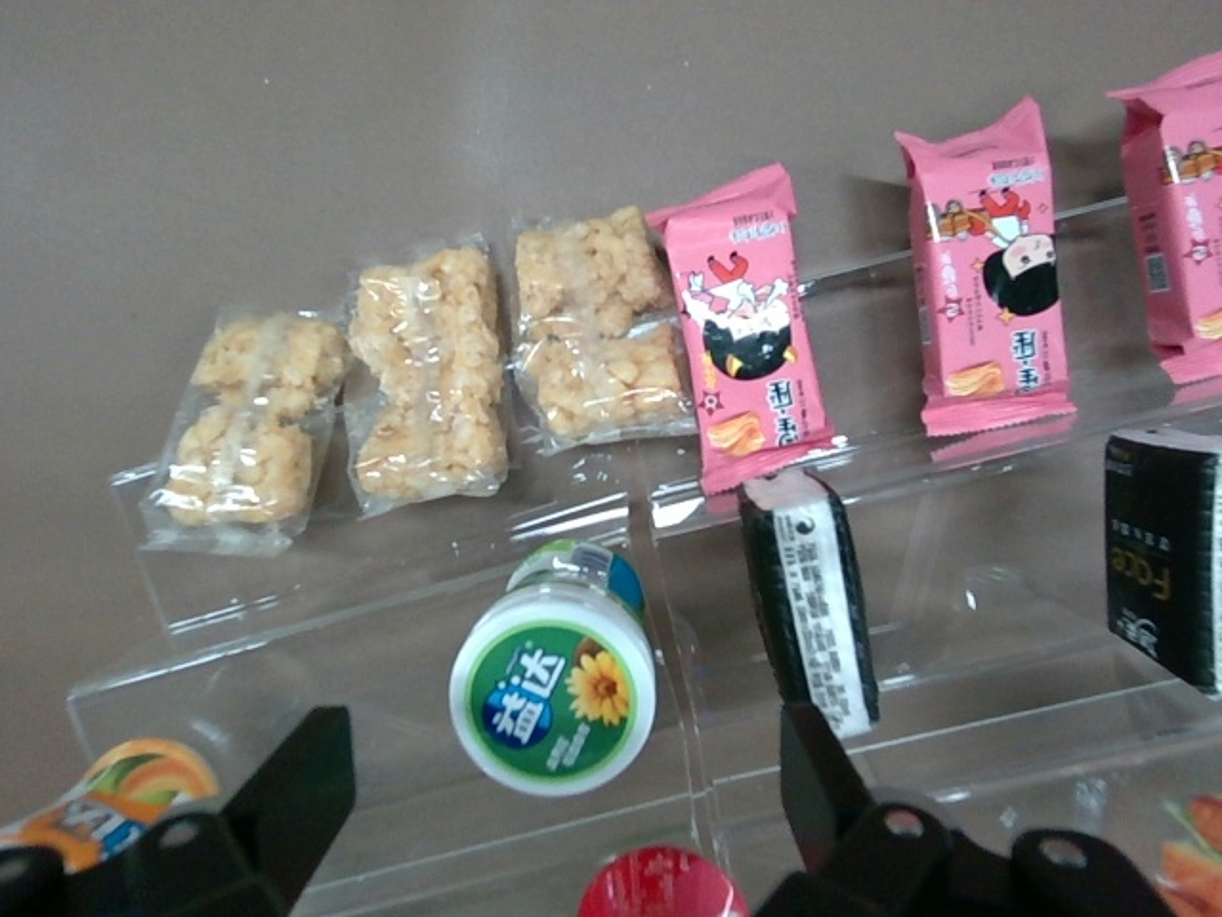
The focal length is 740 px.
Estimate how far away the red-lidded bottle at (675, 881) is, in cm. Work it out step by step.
True size: about 4.1 cm
Opposite edges: (592, 881), (732, 881)
Size in the image = 732 - 592 = 140 px
Distance from the camera = focal length * true size / size in the image = 740 * 4.1 / 140 = 21.7 cm
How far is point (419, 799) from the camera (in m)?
0.368
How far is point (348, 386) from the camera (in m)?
0.331
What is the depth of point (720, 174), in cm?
34.3
